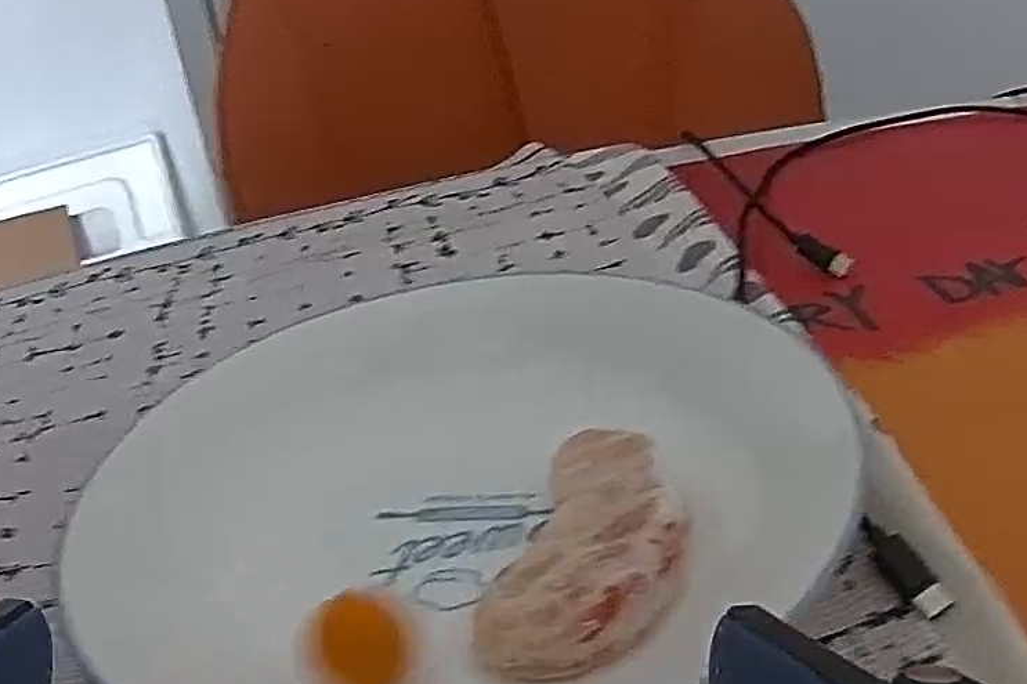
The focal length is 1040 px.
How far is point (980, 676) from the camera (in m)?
0.197
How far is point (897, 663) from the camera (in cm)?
21.1
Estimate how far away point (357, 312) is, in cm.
35.1
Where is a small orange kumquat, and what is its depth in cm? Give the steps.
Pixel: (361, 644)
Endpoints: (304, 647), (415, 647)
Apparent span = 415 - 304 = 111 px
Real span ≈ 2.6 cm
Depth = focal length × real span / apparent span = 1040 × 2.6 / 111 = 24.4 cm
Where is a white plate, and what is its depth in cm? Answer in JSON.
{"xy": [292, 448], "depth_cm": 32.4}
